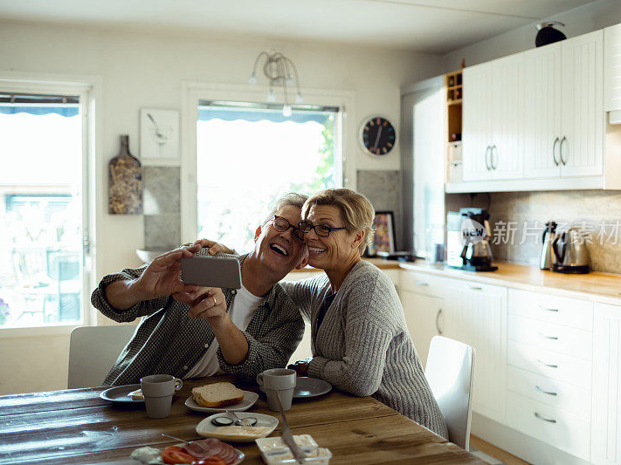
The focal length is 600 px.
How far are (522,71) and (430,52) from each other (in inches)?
59.4

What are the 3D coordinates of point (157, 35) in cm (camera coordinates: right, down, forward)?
(-112, -144, 438)

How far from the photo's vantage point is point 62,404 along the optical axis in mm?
1569

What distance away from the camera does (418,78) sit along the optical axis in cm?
511

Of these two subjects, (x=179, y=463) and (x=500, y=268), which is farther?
(x=500, y=268)

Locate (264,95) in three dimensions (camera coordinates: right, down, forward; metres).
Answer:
(-0.36, -1.07, 4.67)

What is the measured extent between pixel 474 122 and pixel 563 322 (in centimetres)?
166

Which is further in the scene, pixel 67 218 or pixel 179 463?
pixel 67 218

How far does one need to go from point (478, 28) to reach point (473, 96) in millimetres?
573

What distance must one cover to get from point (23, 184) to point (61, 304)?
914 millimetres

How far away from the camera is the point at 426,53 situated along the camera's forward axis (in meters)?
5.12

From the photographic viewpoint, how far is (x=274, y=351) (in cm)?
187

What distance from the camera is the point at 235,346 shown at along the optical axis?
5.74 feet

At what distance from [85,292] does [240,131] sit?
1.70m

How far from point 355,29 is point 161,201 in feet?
6.24

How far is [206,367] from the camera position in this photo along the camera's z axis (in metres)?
2.01

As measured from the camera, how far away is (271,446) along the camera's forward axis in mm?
1247

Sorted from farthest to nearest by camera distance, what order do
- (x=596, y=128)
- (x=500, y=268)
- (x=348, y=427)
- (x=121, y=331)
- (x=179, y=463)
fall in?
1. (x=500, y=268)
2. (x=596, y=128)
3. (x=121, y=331)
4. (x=348, y=427)
5. (x=179, y=463)

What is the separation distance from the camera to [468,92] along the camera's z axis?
4.17 metres

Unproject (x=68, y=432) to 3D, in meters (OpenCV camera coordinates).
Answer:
(-0.55, 0.46, 1.36)

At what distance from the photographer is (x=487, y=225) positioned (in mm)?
3912

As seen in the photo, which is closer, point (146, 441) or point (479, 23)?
point (146, 441)

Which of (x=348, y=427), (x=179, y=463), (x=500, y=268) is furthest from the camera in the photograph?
(x=500, y=268)
